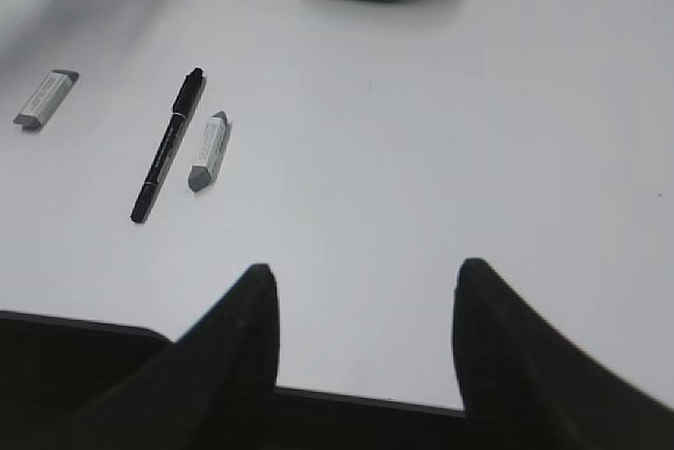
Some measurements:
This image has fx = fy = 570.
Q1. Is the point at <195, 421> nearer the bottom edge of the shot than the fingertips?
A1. yes

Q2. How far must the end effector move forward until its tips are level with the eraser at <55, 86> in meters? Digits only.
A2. 0.342

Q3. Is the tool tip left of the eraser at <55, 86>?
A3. no

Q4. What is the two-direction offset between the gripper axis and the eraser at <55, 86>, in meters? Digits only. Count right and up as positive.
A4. -0.235, -0.040

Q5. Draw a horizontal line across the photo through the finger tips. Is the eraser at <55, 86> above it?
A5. yes

